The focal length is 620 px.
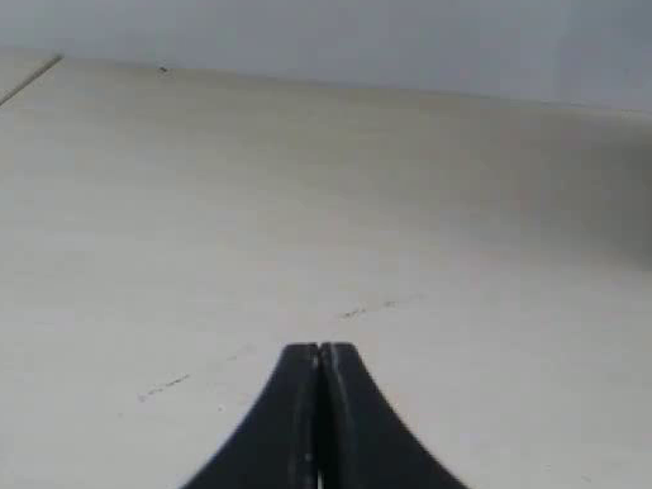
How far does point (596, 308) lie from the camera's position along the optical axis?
1.331 feet

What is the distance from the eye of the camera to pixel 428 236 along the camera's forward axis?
0.460 m

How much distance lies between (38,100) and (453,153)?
405 mm

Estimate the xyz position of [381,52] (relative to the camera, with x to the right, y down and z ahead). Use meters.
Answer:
(0.058, -0.200, 0.645)

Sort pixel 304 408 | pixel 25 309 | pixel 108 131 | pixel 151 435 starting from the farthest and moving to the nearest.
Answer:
pixel 108 131 → pixel 25 309 → pixel 151 435 → pixel 304 408

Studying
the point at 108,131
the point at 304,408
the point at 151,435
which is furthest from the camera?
the point at 108,131

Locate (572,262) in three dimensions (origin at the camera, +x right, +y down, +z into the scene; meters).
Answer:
(0.173, 0.013, 0.443)

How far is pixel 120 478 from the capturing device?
0.296 m

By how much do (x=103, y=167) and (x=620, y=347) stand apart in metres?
0.405

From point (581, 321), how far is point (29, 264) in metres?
0.358

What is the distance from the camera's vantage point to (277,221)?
1.531 ft

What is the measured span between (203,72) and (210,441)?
1.562 feet

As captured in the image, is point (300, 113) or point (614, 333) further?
point (300, 113)

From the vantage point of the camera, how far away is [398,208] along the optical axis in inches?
19.23

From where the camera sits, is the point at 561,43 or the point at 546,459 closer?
the point at 546,459

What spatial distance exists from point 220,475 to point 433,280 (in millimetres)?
356

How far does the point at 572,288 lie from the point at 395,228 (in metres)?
0.127

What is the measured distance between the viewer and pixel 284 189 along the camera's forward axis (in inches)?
19.77

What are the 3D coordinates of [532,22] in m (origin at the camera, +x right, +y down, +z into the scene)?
(0.201, -0.216, 0.607)

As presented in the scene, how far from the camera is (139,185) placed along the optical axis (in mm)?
495

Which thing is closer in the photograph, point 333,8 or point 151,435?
point 151,435

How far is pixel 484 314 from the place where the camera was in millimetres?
397

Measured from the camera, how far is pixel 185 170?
0.518 metres
